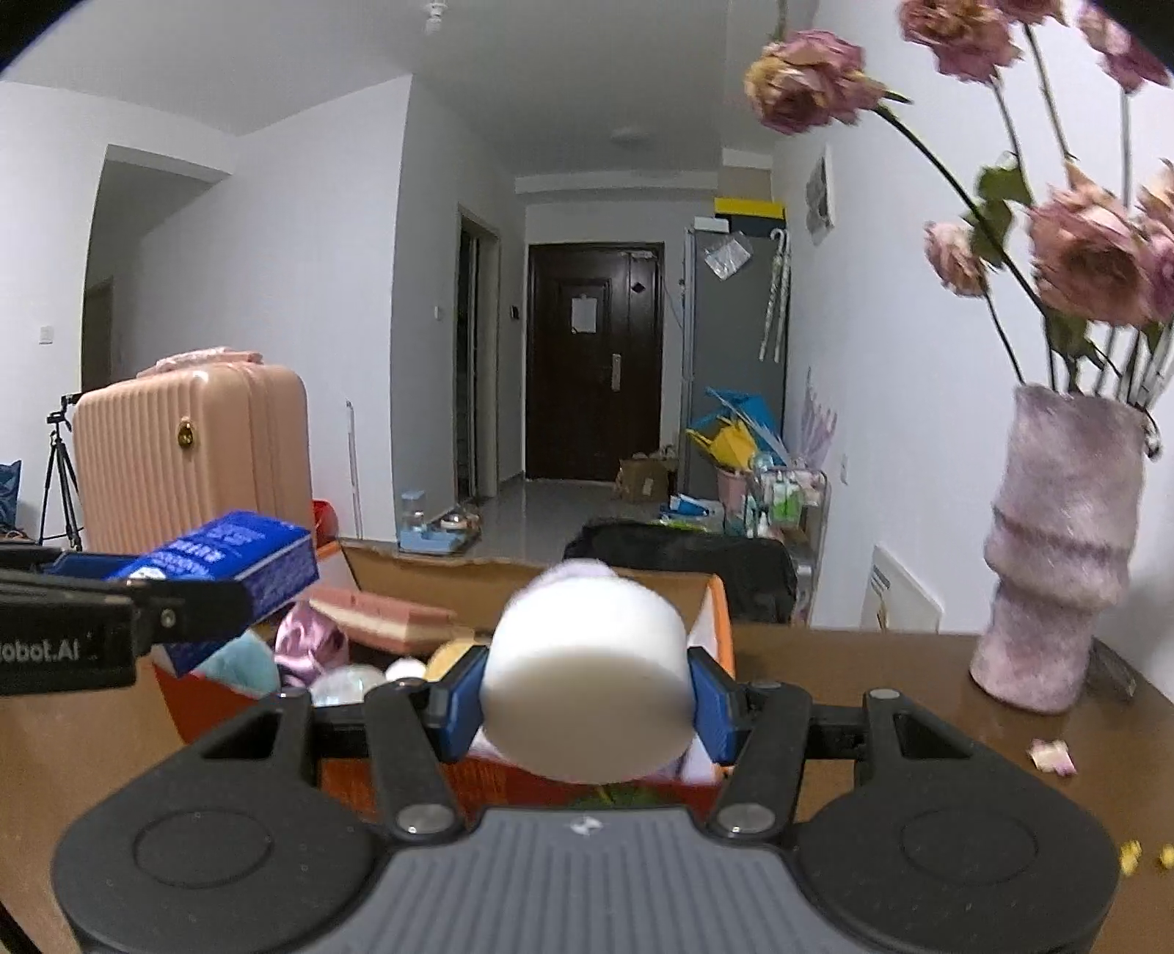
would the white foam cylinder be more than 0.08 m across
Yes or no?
no
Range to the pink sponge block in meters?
0.357 m
